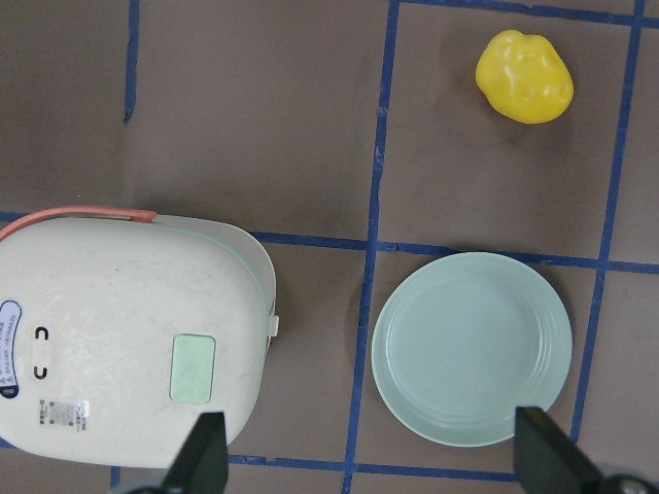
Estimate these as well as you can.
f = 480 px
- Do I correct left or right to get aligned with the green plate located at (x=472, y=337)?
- Right
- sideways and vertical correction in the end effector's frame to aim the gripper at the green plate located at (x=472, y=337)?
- Right: 13.1 cm and down: 6.5 cm
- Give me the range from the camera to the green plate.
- 48.9 cm
